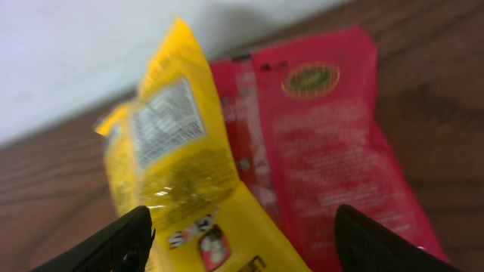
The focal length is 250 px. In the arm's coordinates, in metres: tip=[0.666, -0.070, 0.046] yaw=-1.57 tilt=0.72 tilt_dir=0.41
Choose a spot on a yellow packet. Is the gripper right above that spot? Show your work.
Yellow packet: pixel (219, 235)
Where the gripper would land: (239, 224)
Error right in the picture ≈ -0.009 m
Error up in the picture ≈ -0.004 m
Picture right, in the arm's axes = (cos(yaw), sin(yaw)) = (cos(-1.57), sin(-1.57)) = (0.001, -1.000)
Picture up, in the arm's axes = (-sin(yaw), cos(yaw)) = (1.000, 0.001)
Move = error right × picture right + error up × picture up = -0.009 × (0.001, -1.000) + (-0.004) × (1.000, 0.001) = (-0.004, 0.009) m
Target = tip + move = (0.666, -0.070) + (-0.004, 0.009) = (0.662, -0.061) m
Length of the move = √((-0.004)² + 0.009²) = 0.010 m
Lined up (within 0.02 m)? 0.010 < 0.02, so yes
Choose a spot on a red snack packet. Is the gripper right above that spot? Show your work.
Red snack packet: pixel (311, 93)
Where the gripper would land: (239, 224)
Error right in the picture ≈ 0.029 m
Error up in the picture ≈ 0.059 m
Picture right, in the arm's axes = (cos(yaw), sin(yaw)) = (cos(-1.57), sin(-1.57)) = (0.001, -1.000)
Picture up, in the arm's axes = (-sin(yaw), cos(yaw)) = (1.000, 0.001)
Move = error right × picture right + error up × picture up = 0.029 × (0.001, -1.000) + 0.059 × (1.000, 0.001) = (0.059, -0.029) m
Target = tip + move = (0.666, -0.070) + (0.059, -0.029) = (0.725, -0.099) m
Length of the move = √(0.059² + (-0.029)²) = 0.066 m
Lined up (within 0.02 m)? 0.066 ≥ 0.02, so no
